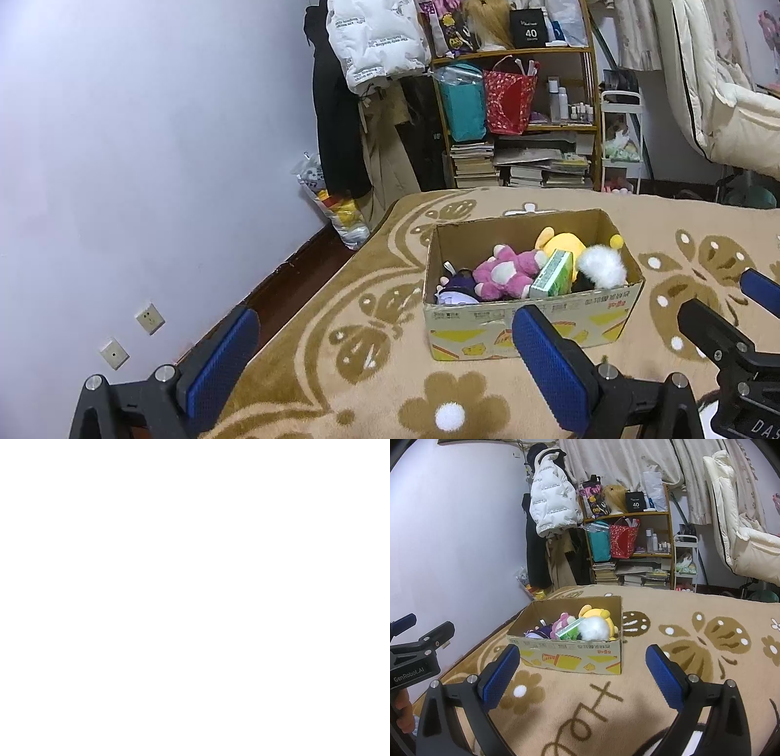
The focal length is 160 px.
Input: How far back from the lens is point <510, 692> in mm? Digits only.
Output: 283
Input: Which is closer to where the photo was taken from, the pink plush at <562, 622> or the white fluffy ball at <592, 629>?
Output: white fluffy ball
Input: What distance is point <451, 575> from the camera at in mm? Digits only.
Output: 823
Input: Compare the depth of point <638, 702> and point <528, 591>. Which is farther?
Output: point <528, 591>
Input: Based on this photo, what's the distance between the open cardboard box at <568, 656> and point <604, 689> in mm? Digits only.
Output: 103
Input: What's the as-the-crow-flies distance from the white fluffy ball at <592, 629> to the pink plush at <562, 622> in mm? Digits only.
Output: 126
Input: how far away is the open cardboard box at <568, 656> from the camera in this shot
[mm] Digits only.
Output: 290
